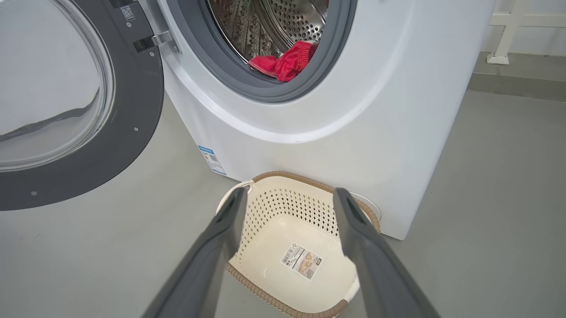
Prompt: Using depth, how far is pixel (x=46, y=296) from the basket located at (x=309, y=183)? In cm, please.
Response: 76.5 cm

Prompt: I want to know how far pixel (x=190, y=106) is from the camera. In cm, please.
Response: 53.7 cm

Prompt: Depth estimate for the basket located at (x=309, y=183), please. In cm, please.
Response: 47.8 cm

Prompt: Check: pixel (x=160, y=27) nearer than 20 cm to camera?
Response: No

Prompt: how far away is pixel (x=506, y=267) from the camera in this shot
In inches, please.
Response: 16.2 in

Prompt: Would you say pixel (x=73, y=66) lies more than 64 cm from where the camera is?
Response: No

